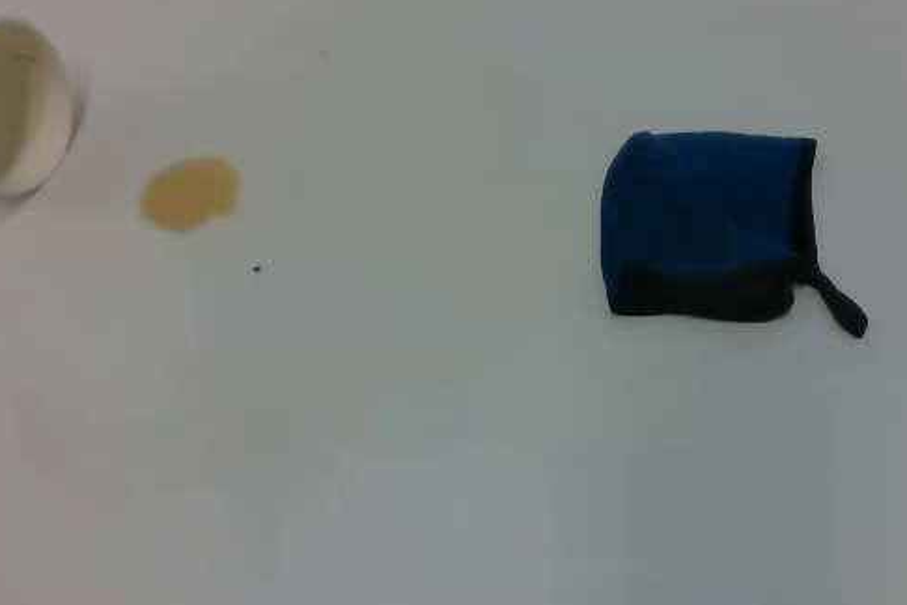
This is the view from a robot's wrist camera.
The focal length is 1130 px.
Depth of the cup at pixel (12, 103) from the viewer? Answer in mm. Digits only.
613
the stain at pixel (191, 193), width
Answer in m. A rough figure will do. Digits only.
0.06
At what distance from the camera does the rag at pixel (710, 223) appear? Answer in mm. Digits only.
609
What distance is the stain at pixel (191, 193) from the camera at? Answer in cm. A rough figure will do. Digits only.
63
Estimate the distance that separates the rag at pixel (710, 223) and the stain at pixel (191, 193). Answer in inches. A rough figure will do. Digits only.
11
